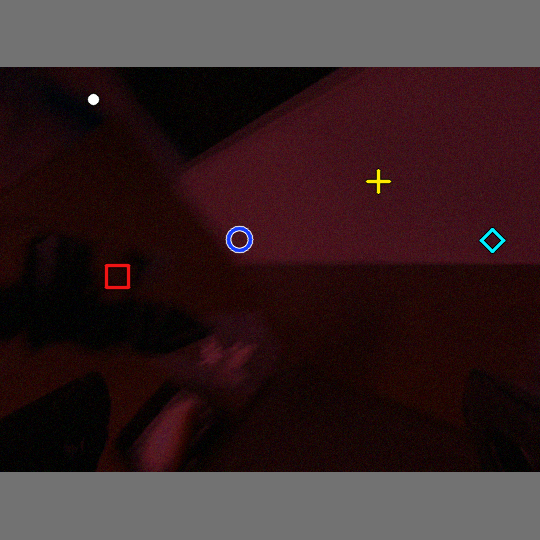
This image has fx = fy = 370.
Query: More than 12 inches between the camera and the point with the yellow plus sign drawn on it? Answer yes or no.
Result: Yes.
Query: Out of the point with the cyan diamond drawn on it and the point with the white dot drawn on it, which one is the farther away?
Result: point with the white dot drawn on it
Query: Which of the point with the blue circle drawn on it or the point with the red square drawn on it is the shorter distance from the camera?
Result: point with the red square drawn on it
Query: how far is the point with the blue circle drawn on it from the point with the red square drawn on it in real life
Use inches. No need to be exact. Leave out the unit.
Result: 15
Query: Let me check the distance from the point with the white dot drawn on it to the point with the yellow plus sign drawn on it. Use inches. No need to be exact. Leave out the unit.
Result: 34
